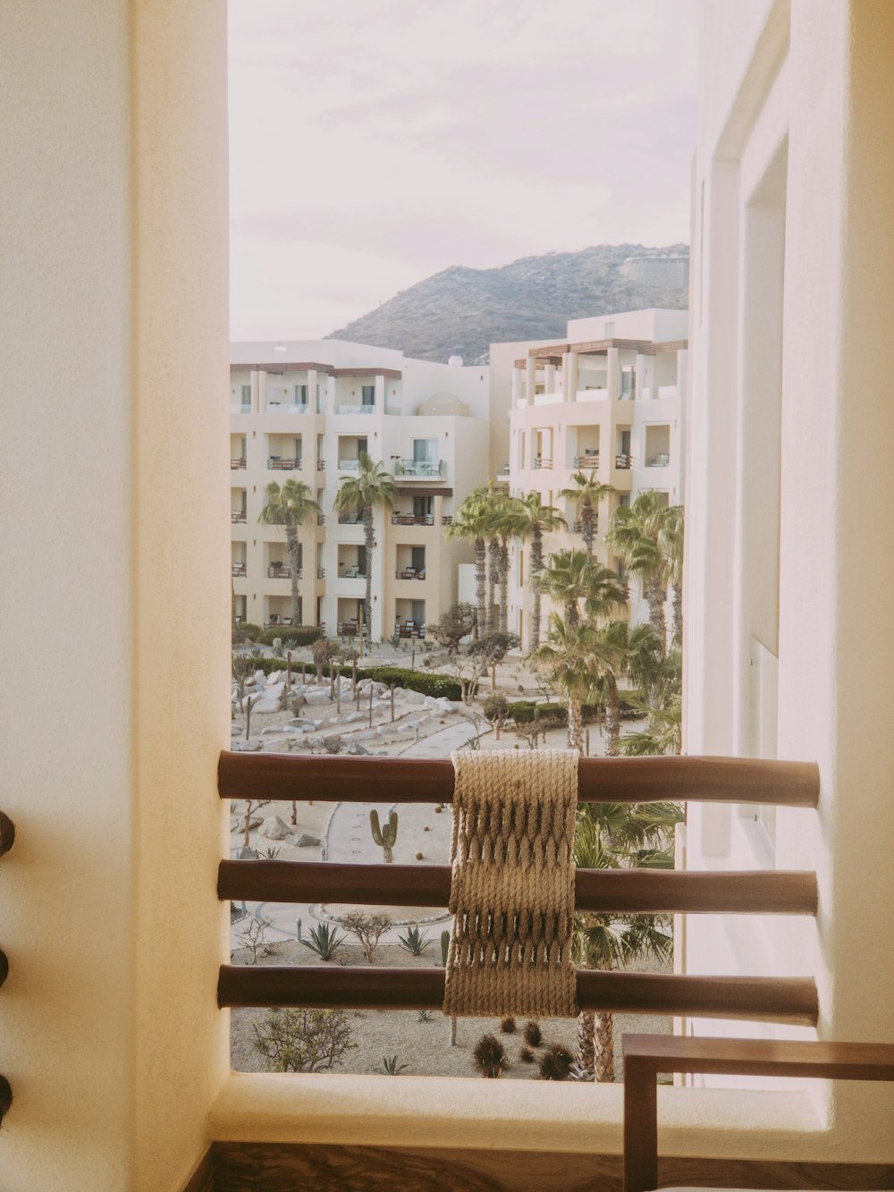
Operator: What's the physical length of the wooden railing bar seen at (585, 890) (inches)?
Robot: 44.5
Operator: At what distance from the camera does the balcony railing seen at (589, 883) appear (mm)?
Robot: 3131
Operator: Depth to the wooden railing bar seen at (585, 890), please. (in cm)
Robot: 312.3
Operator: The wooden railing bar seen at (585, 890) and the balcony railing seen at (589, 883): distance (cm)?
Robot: 1.8
